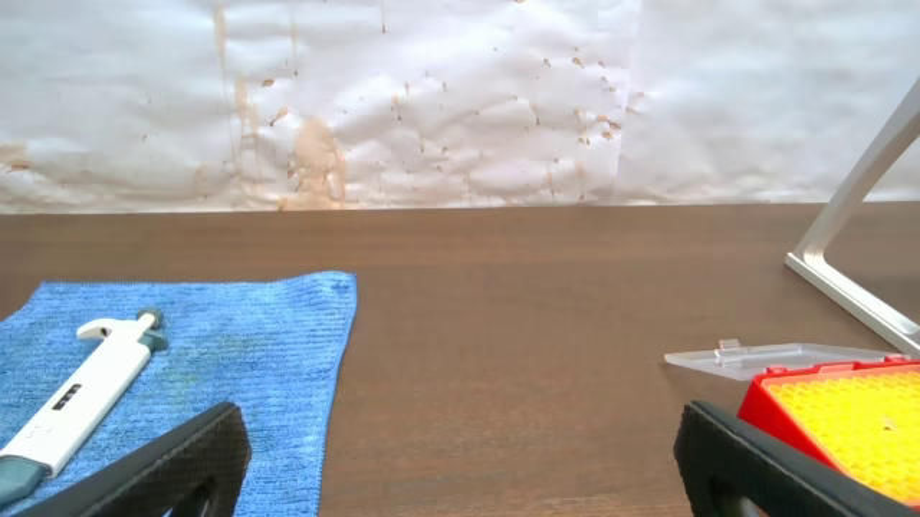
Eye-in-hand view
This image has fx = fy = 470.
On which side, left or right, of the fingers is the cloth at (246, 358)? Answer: Left, no doubt.
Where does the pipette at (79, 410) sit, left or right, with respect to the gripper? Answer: Left.
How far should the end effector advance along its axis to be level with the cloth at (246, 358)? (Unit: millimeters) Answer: The cloth at (246, 358) is 206 mm ahead.
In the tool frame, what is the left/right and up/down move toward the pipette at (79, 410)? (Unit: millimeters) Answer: It's 242 mm to the left and 140 mm down.
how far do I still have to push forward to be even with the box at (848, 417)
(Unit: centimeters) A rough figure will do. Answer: That'd be 13 cm.
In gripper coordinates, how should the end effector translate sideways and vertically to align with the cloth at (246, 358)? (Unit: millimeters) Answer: The in-plane displacement from the gripper axis to the cloth at (246, 358) amounts to 171 mm to the left and 154 mm down.
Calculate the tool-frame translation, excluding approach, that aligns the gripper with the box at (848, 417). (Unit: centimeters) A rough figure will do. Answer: The in-plane displacement from the gripper axis to the box at (848, 417) amounts to 21 cm to the right and 11 cm down.
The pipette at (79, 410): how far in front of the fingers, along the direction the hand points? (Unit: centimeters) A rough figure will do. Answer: About 13 cm, forward only.
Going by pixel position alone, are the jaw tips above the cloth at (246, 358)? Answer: No.
